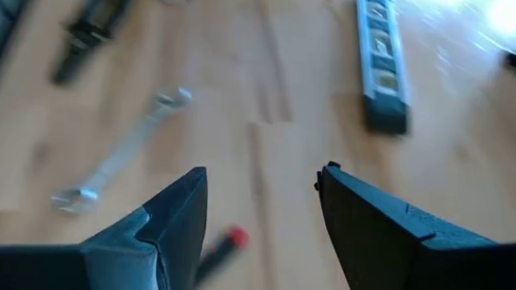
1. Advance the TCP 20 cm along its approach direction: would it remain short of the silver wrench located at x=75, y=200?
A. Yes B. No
B
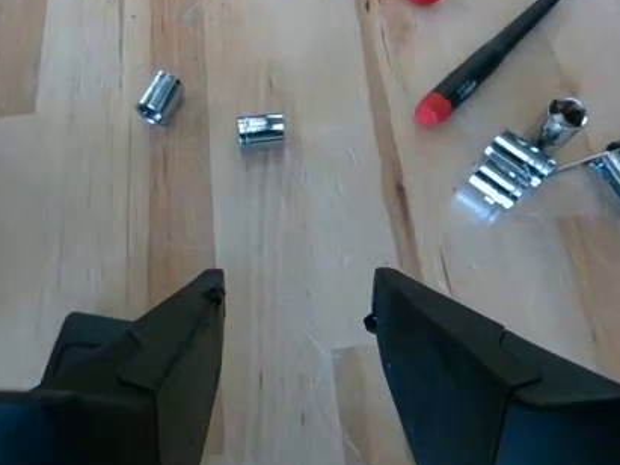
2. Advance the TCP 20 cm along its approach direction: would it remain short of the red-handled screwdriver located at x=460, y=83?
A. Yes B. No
B
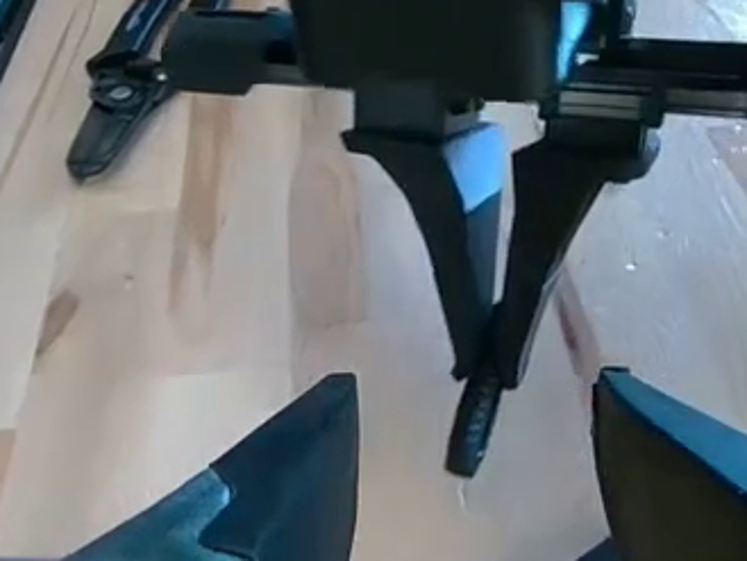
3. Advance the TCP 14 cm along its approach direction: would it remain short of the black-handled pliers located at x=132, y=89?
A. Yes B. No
A
